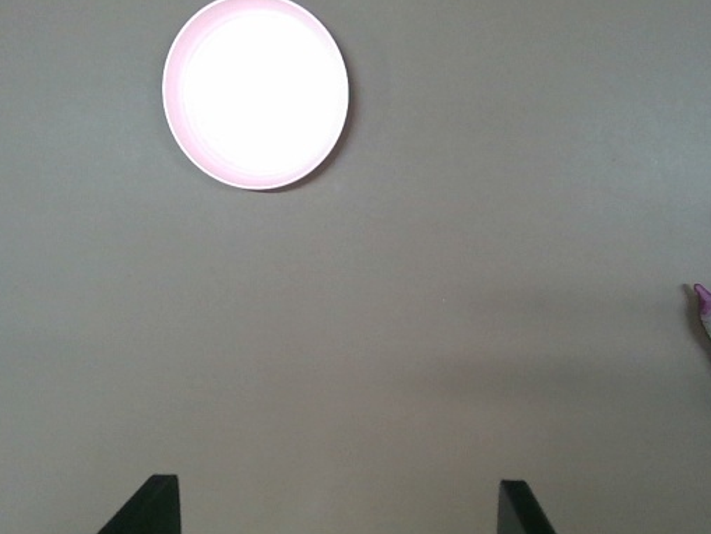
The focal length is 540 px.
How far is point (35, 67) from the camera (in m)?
0.59
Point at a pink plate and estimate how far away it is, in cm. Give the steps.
Pixel: (253, 80)
Edges: (170, 48), (340, 133)
Size in pixels = sqrt((340 - 170)**2 + (133 - 48)**2) = 190 px
Real size ~ 19.9 cm
Depth = focal length * real size / size in pixels = 540 * 19.9 / 190 = 56.6 cm
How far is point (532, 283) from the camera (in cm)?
61.9
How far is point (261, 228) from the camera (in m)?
0.62
